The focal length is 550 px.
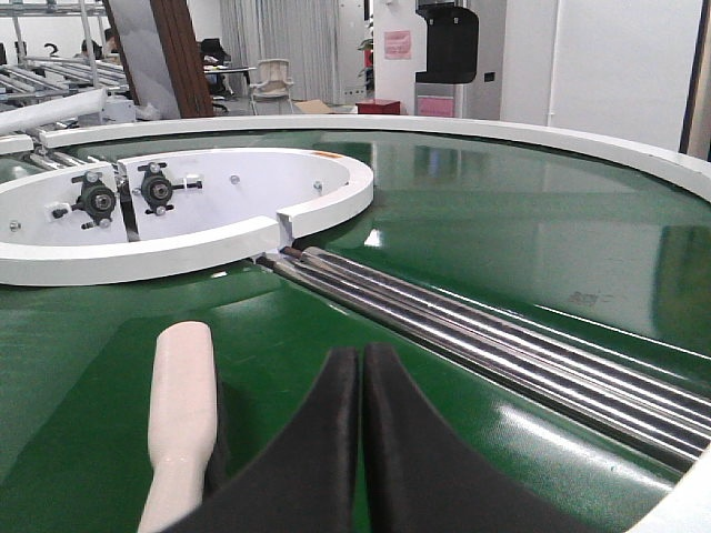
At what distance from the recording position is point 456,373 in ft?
1.422

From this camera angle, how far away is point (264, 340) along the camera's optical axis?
0.492 meters

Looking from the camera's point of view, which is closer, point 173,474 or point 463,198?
point 173,474

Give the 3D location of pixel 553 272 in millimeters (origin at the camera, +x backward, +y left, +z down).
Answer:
(-607, -215, 26)

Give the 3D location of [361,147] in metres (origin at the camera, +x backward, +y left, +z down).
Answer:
(-1.358, -0.011, -0.251)

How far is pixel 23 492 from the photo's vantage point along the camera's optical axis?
13.11 inches

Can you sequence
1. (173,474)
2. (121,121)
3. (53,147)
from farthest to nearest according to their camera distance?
1. (121,121)
2. (53,147)
3. (173,474)

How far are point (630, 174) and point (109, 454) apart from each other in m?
0.933

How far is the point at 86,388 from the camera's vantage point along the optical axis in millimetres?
431

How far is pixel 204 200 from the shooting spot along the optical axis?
1146 mm

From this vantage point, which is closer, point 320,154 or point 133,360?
point 133,360

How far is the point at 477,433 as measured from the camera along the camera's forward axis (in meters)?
0.367

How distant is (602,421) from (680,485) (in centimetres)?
11.6

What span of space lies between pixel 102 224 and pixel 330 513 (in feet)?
3.580

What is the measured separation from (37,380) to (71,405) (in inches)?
2.27

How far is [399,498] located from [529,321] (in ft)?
1.542

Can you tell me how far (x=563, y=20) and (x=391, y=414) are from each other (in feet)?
12.041

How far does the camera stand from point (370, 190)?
2.780 feet

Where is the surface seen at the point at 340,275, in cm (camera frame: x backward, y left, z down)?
(-62.3, 1.9, 3.1)

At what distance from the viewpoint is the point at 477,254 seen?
0.664 metres

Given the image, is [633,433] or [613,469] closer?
[613,469]

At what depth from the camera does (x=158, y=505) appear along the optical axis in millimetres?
234

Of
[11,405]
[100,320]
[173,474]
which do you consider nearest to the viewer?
[173,474]
